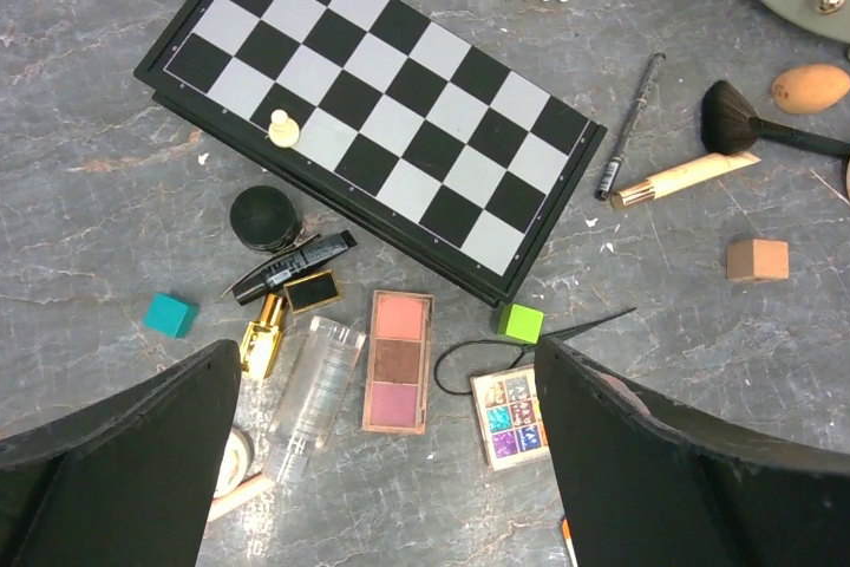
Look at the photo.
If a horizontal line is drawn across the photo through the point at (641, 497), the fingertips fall above it.
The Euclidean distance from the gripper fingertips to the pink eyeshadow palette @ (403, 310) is 24.3 centimeters.
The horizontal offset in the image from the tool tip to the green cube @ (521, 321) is 9.9 centimeters to the right.
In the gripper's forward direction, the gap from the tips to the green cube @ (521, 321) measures 13.9 centimeters.
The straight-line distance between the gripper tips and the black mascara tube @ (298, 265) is 23.8 centimeters.
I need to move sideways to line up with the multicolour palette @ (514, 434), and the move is 9.6 centimeters to the right.
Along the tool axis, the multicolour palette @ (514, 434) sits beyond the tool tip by 7.8 centimeters.
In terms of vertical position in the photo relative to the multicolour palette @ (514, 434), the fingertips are further up.
